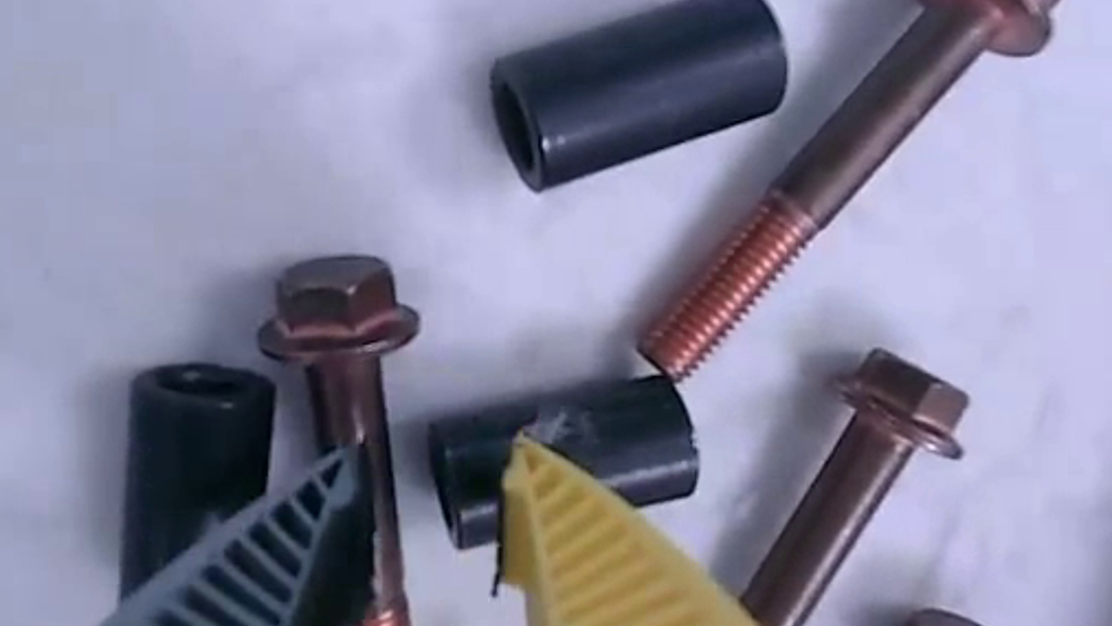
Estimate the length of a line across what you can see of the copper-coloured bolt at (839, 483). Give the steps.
Real size ≈ 4.2 cm
Edge pixels: (748, 584), (935, 377)
Size in pixels = √((935 - 748)² + (584 - 377)²) = 279 px
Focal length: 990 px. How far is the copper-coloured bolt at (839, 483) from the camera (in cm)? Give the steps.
Distance from the camera = focal length × real size / size in pixels = 990 × 4.2 / 279 = 14.9 cm
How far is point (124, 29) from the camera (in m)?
0.127
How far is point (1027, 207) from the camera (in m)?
0.158
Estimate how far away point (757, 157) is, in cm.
14.7
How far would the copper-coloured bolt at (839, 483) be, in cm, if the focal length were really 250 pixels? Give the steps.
Distance from the camera = focal length × real size / size in pixels = 250 × 4.2 / 279 = 3.8 cm
